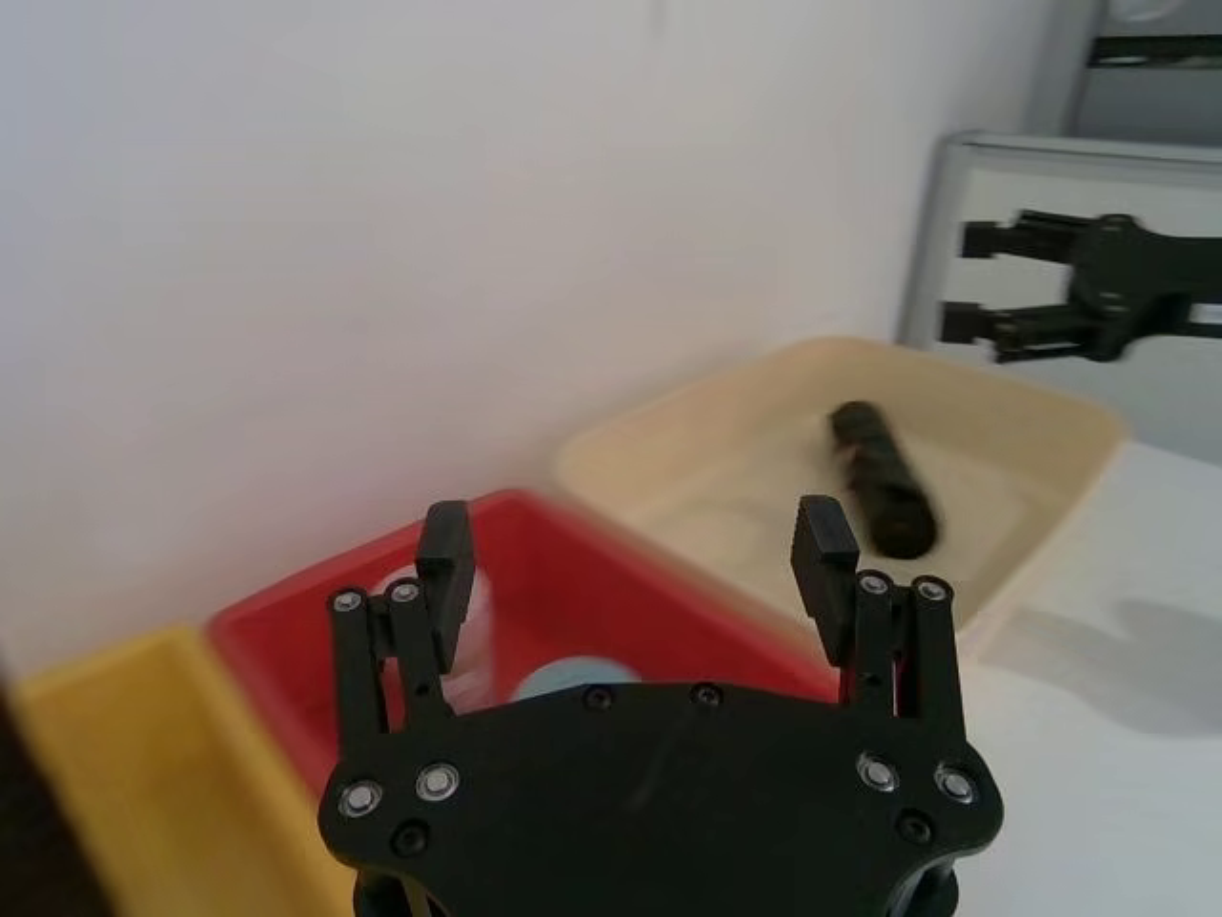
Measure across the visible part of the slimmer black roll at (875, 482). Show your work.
Actual size ≈ 4.5 cm
Edge pixels: (853, 491), (909, 469)
Size in the image = √((909 − 853)² + (491 − 469)²) = 60 px
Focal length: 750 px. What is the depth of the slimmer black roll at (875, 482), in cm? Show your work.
Distance from the camera = focal length × actual size / size in the image = 750 × 4.5 / 60 = 56.2 cm
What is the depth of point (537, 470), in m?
0.514
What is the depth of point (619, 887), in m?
0.090
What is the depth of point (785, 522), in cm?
57.8
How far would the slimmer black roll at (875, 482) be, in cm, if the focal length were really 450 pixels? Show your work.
Distance from the camera = focal length × actual size / size in the image = 450 × 4.5 / 60 = 33.8 cm
